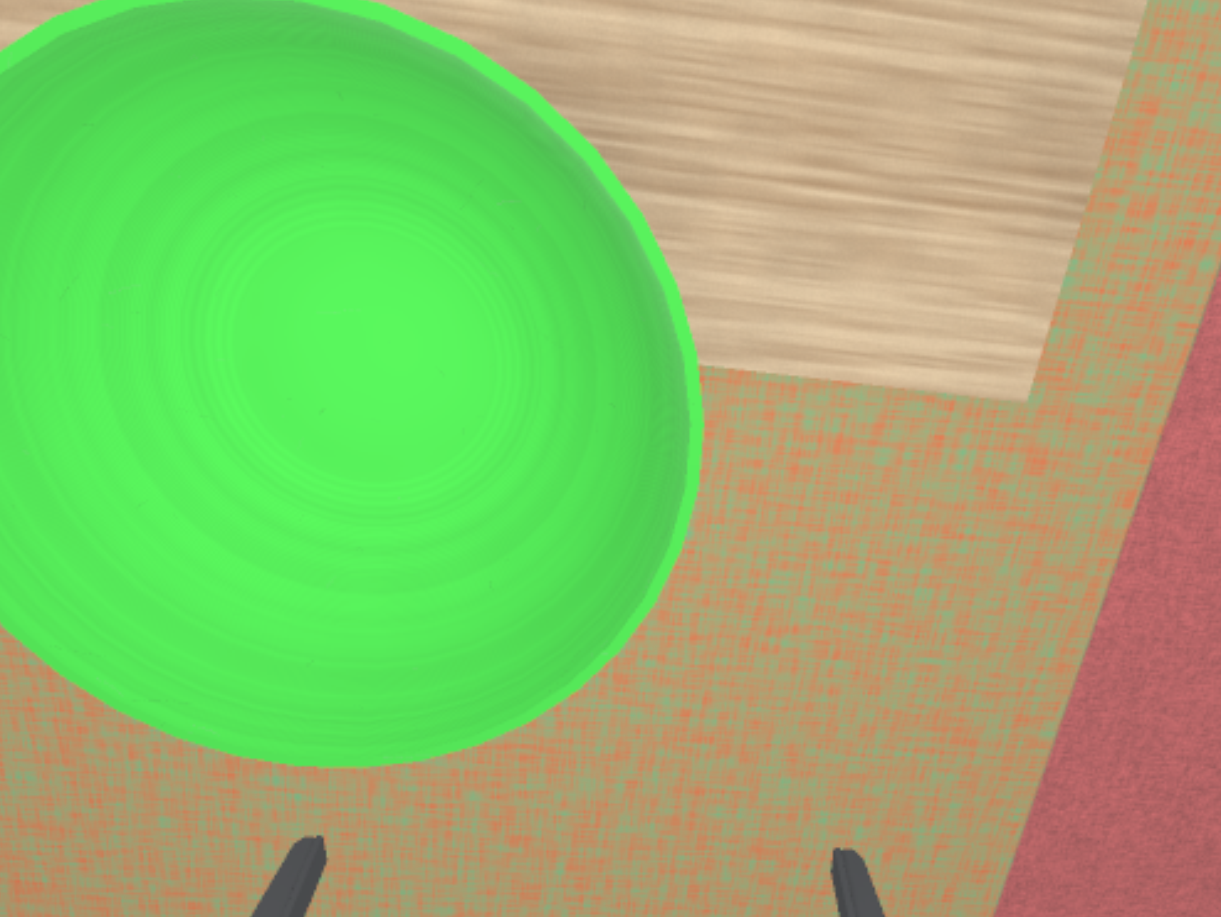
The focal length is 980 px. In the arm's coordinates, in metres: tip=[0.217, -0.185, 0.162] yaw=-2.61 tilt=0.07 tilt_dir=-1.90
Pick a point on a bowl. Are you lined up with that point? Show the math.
Bowl: pixel (285, 371)
Spot straight below the gripper: (593, 457)
Gap right in the image ≈ -0.088 m
Gap up in the image ≈ 0.018 m
Image right, in the arm's axes = (cos(yaw), sin(yaw)) = (cos(-2.61), sin(-2.61)) = (-0.862, -0.507)
Image up, in the arm's axes = (-sin(yaw), cos(yaw)) = (0.507, -0.862)
Move = gap right * image right + gap up * image up = -0.088 * (-0.862, -0.507) + 0.018 * (0.507, -0.862) = (0.085, 0.029) m
New position = tip + move = (0.217, -0.185) + (0.085, 0.029) = (0.302, -0.156) m
Length of the move = sqrt(0.085^2 + 0.029^2) = 0.090 m
Lined up (within 0.02 m)? 0.090 >= 0.02, so no
